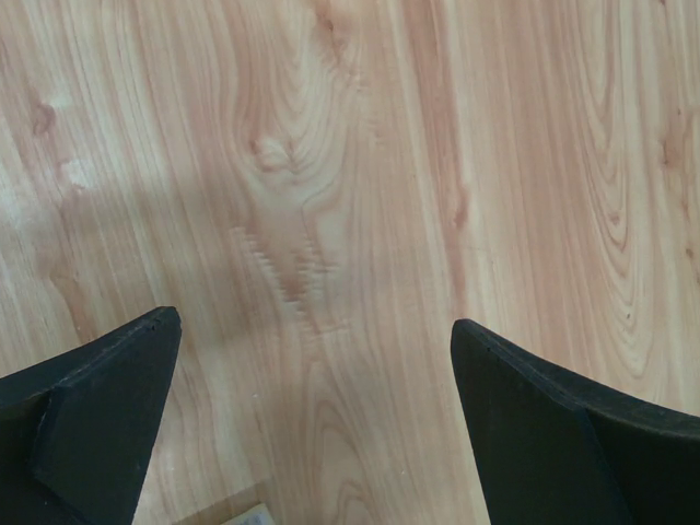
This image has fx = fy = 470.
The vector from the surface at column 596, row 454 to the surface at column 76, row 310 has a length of 16.5 cm.
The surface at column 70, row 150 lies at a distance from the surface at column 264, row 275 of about 8.6 cm.
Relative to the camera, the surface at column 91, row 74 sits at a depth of 16.3 cm.
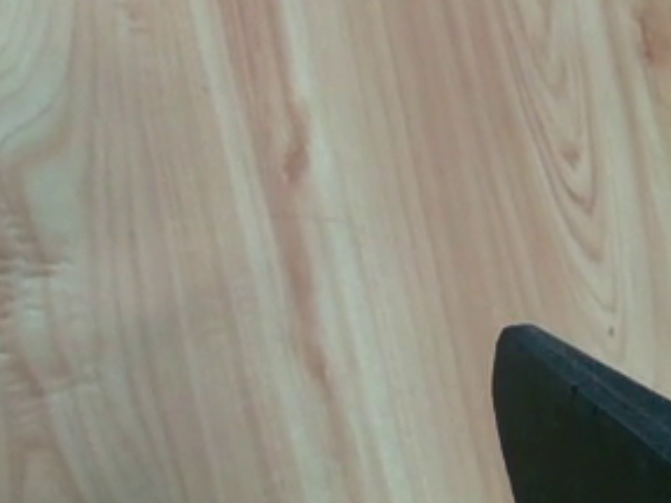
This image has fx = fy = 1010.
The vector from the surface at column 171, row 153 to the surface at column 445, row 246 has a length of 9.7 cm.
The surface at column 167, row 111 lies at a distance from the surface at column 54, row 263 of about 4.8 cm.
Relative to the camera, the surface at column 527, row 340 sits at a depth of 14.1 cm.
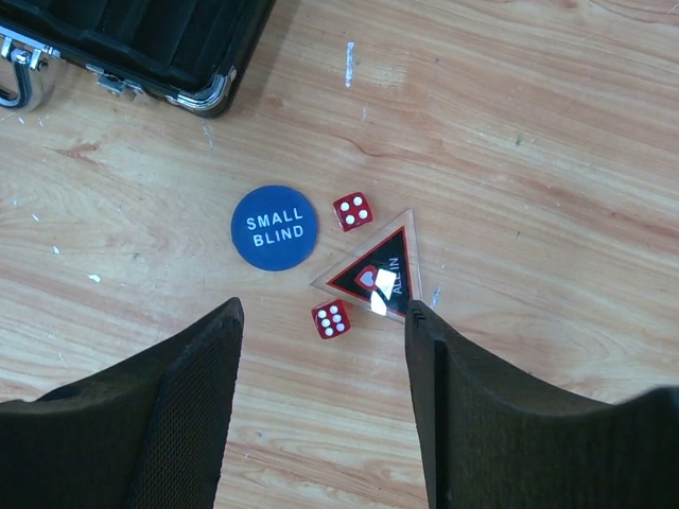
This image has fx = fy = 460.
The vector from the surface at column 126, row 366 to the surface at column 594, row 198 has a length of 26.6 cm.
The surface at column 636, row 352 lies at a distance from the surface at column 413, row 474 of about 15.0 cm.
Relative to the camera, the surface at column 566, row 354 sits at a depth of 26.5 cm.
